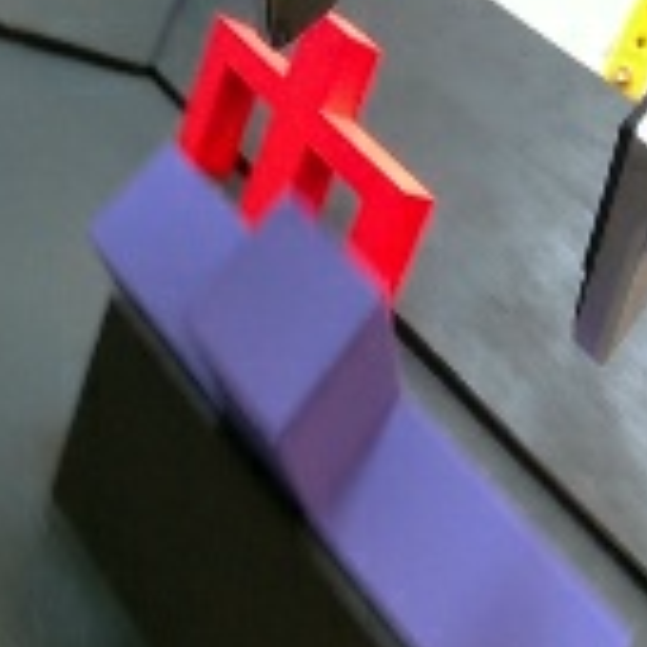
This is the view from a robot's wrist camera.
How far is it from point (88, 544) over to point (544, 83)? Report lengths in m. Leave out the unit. 0.375
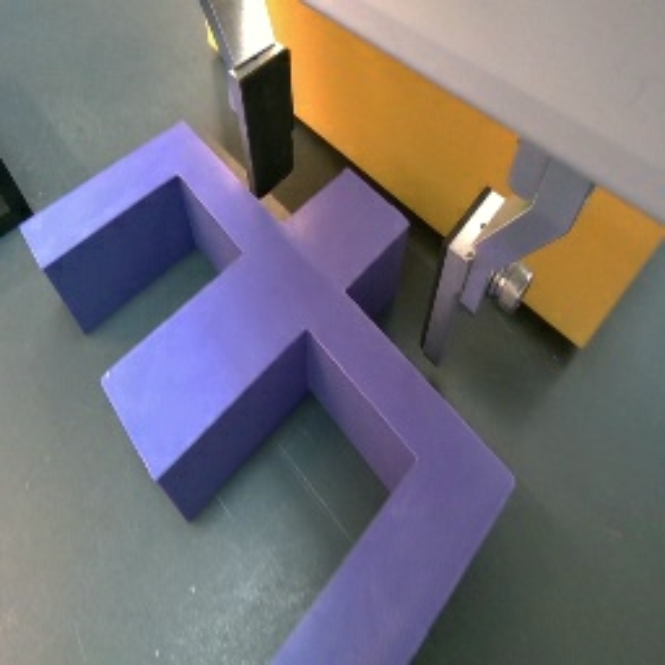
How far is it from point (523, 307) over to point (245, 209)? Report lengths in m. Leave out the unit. 0.113
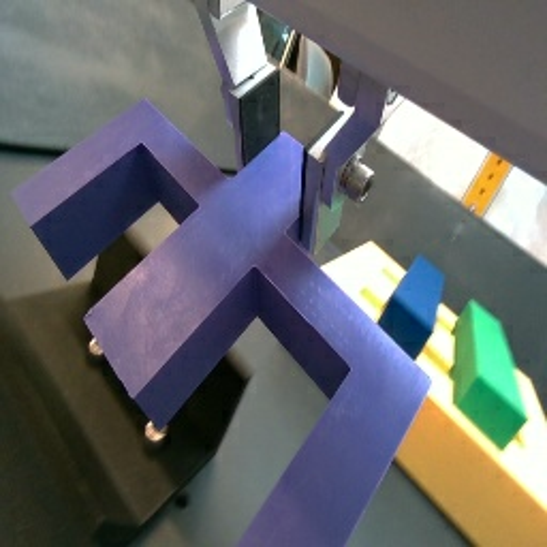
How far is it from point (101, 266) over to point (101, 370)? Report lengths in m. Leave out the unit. 0.057
